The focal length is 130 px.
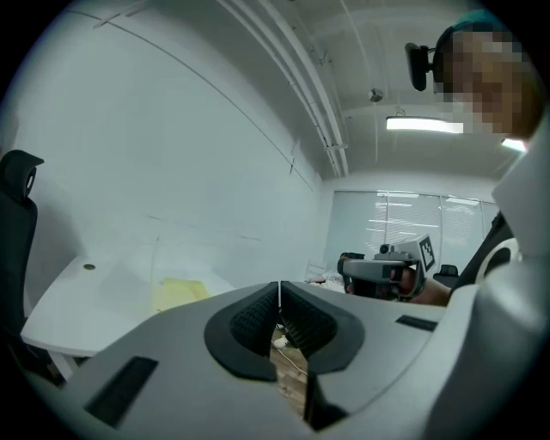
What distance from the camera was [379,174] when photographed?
2138mm

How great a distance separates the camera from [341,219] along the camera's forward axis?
2408 mm

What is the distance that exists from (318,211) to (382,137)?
7.136 feet

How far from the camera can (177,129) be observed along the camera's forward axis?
618 mm

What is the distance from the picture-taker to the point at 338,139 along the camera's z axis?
167.2 centimetres

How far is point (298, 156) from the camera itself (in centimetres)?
188.3

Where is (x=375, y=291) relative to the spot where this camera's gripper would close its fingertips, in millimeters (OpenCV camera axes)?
(147, 63, 50)

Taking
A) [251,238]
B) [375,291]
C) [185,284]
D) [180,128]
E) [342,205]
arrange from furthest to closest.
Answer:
[342,205]
[251,238]
[180,128]
[185,284]
[375,291]

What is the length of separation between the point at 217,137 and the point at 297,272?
2.220 m

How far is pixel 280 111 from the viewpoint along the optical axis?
56.63 inches

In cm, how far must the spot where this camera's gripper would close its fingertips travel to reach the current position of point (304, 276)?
265.1

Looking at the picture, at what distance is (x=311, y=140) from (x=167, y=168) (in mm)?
2418

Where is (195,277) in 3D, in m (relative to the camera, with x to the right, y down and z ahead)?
(-0.528, 0.383, 0.718)

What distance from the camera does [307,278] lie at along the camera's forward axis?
241.1 cm

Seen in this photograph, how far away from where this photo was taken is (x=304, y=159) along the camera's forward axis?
6.759 ft

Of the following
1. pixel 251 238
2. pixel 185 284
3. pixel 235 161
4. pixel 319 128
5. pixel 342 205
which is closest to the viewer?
pixel 185 284

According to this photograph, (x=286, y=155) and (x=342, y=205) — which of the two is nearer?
(x=286, y=155)

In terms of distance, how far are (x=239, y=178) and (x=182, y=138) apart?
53.6 centimetres

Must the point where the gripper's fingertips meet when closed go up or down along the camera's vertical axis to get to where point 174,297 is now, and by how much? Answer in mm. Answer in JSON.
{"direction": "down", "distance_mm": 305}

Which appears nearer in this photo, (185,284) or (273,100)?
(185,284)

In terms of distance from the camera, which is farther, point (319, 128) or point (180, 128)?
point (319, 128)

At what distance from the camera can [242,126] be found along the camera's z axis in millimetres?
1026

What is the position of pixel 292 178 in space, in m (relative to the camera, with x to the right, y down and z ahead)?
(0.221, -0.564, 1.775)

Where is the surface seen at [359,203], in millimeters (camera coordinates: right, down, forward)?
(1617, -294, 2282)

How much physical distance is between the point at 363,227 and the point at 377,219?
1.018 feet

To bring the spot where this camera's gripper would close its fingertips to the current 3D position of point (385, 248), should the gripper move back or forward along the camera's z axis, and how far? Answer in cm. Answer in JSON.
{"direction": "forward", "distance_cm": 9.1}

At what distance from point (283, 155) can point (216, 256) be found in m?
1.370
